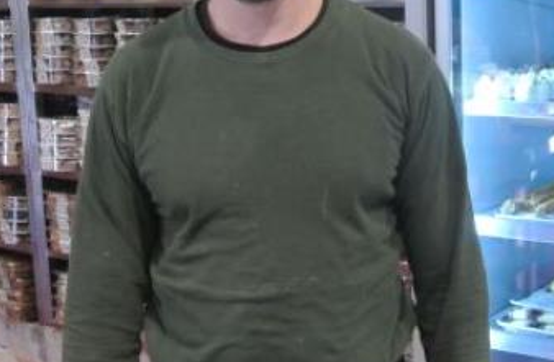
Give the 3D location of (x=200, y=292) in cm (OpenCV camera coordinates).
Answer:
(-12, 18, 178)

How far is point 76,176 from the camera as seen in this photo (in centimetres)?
443

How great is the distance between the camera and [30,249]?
15.4 ft

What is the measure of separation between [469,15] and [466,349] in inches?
62.9

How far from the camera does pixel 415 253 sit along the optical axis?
1.89m

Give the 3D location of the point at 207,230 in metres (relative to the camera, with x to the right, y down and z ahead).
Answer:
(-0.11, 0.08, 1.77)

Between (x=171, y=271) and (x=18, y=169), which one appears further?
(x=18, y=169)

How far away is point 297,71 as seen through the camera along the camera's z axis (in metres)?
1.73

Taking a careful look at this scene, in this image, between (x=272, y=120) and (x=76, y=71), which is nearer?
(x=272, y=120)

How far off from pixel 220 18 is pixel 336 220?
372 millimetres

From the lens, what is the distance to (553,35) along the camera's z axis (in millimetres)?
3572

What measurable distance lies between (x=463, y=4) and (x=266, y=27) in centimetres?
159

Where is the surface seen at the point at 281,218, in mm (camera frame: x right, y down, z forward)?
(7, 58, 1721)

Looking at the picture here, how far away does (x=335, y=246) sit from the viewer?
1735 millimetres

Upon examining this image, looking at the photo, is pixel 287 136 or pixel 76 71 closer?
pixel 287 136

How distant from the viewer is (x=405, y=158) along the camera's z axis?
1.81m

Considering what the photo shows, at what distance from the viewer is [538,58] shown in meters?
3.56

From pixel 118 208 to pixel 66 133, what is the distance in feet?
8.66

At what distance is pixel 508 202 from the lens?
3356 millimetres

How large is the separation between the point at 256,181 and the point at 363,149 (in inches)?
6.8

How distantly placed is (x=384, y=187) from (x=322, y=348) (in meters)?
0.27
